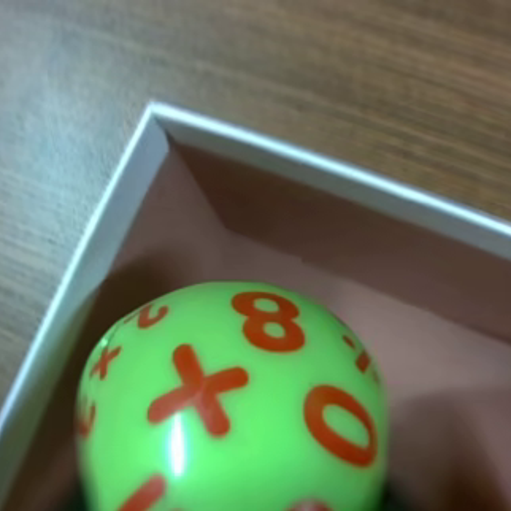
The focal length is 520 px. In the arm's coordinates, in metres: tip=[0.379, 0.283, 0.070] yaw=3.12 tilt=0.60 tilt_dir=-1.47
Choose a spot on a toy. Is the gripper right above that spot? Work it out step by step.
Toy: pixel (235, 414)
Going straight down, the gripper lands at: (244, 473)
Gap right in the picture: about 0.002 m
Gap up in the picture: about 0.014 m
Picture right, in the arm's axes = (cos(yaw), sin(yaw)) = (cos(3.12), sin(3.12)) = (-1.000, 0.022)
Picture up, in the arm's axes = (-sin(yaw), cos(yaw)) = (-0.022, -1.000)
Move = gap right * picture right + gap up * picture up = 0.002 * (-1.000, 0.022) + 0.014 * (-0.022, -1.000) = (-0.002, -0.014) m
Goal = tip + move = (0.379, 0.283) + (-0.002, -0.014) = (0.377, 0.269) m
Distance to move = sqrt((-0.002)^2 + (-0.014)^2) = 0.014 m
Lined up (within 0.02 m)? 0.014 < 0.02, so yes
